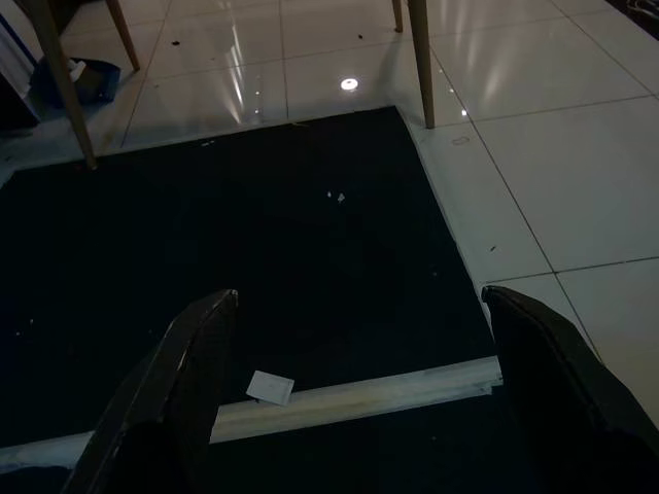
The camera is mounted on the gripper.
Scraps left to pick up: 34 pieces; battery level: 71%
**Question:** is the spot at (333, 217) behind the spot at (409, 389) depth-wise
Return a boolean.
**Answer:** True

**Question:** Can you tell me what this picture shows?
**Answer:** A dark mat with a pale strip across it and a few scraps on it lies on a shiny tiled floor, with slender furniture legs behind it and dark gripper fingers in front.

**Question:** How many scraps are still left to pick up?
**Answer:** There are 34 pieces left to pick up.

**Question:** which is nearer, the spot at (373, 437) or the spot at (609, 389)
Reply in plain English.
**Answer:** Closer: the spot at (609, 389)

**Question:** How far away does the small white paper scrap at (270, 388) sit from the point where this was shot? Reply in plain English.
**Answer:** It's 83.9 centimeters away.

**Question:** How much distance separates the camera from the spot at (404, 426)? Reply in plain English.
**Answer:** Roughly 76.8 centimeters from the viewpoint.

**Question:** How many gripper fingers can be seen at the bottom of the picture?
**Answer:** Two

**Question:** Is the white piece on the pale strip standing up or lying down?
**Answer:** Lying down

